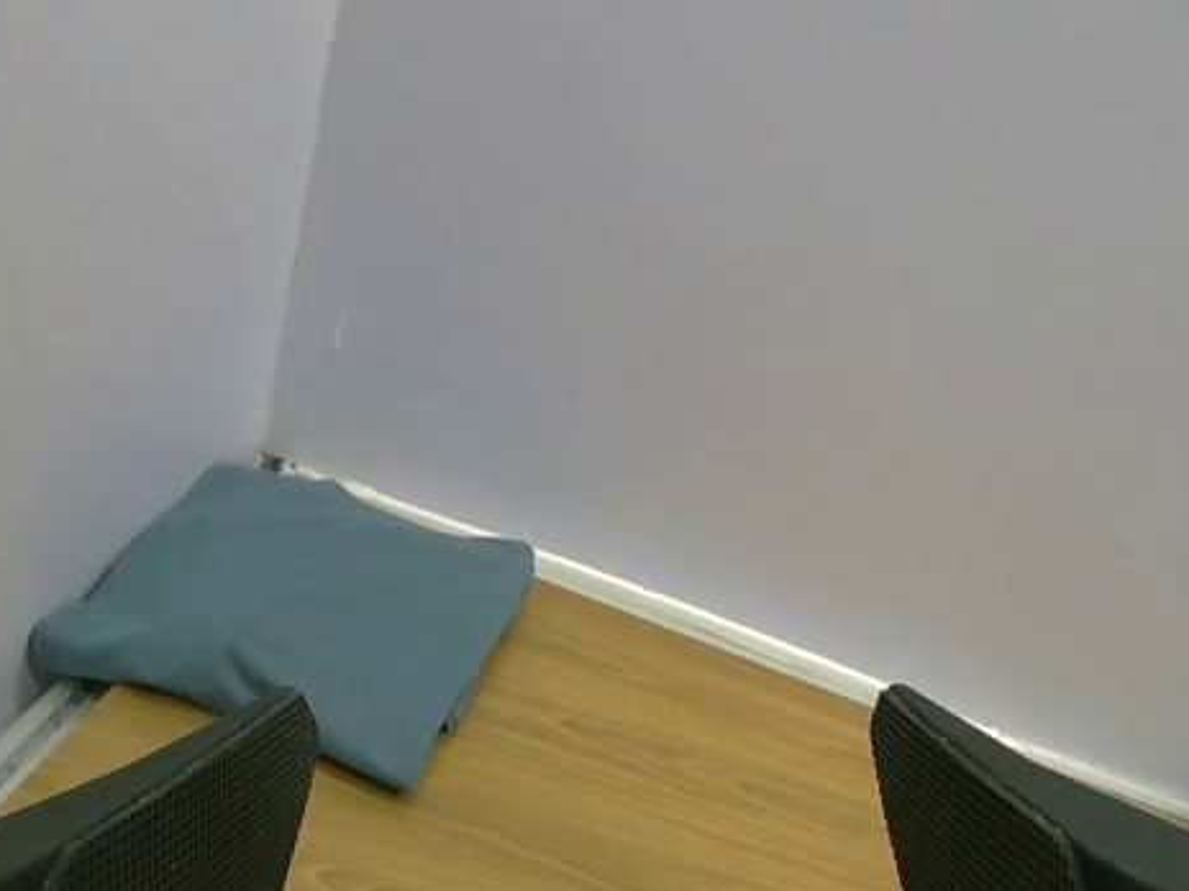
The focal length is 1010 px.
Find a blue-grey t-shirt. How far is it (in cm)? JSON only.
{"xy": [293, 615], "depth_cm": 58.6}
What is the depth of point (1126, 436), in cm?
67.2
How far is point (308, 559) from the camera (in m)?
0.64
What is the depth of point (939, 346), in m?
0.66
